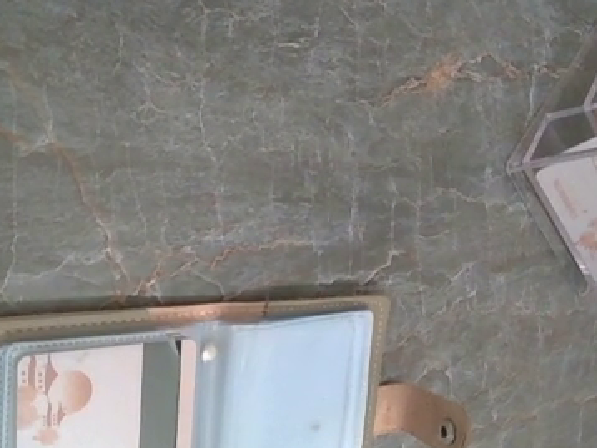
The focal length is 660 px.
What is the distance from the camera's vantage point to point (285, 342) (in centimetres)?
22.2

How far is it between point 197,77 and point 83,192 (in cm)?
4.9

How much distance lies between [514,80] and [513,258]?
0.082 metres

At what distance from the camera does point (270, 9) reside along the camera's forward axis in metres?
0.214

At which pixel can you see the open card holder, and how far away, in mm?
(172, 447), 202 mm

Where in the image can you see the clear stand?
(551, 180)

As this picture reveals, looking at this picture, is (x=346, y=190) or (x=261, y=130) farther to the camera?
(x=346, y=190)

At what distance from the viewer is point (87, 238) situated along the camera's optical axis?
0.616ft

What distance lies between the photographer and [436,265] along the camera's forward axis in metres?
0.279

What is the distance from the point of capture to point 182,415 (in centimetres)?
20.2

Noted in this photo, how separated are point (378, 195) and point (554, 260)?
129mm

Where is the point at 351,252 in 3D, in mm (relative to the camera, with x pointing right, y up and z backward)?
(20, -11, -249)

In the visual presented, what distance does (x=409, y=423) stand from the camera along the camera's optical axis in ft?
0.882

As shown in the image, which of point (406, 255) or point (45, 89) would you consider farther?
point (406, 255)

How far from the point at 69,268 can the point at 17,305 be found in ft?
0.056

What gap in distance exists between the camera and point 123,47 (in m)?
0.187

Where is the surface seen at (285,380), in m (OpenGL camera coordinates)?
(-0.005, -0.054, -0.224)

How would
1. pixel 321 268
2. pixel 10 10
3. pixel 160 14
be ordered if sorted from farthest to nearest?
pixel 321 268 > pixel 160 14 > pixel 10 10

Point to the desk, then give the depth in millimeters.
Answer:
[172,64], 196 millimeters

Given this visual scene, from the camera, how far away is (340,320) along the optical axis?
0.774ft
